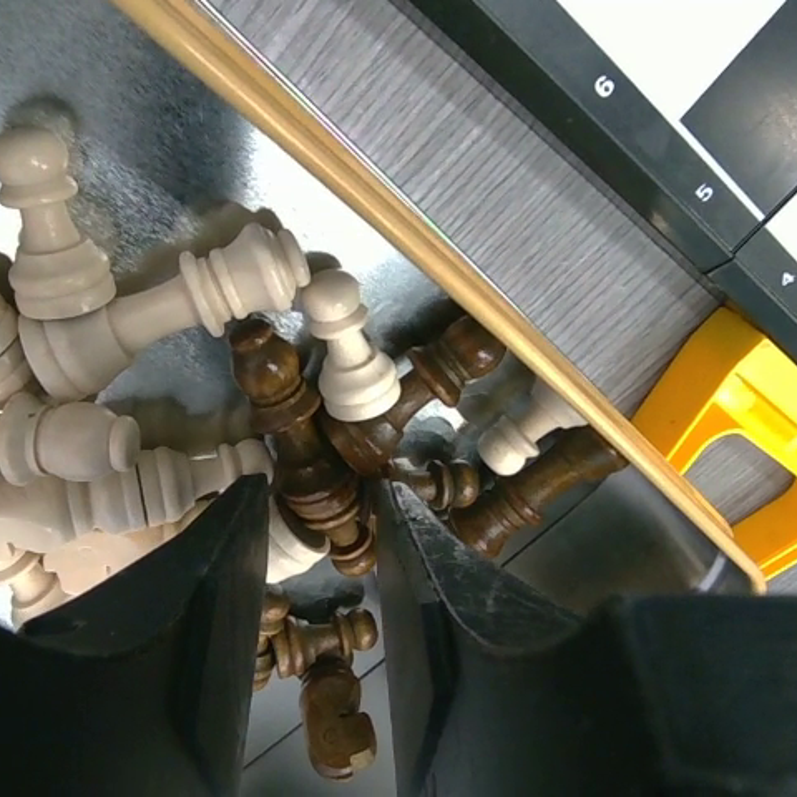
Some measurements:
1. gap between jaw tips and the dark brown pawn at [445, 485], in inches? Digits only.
1.2
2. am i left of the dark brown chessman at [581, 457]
yep
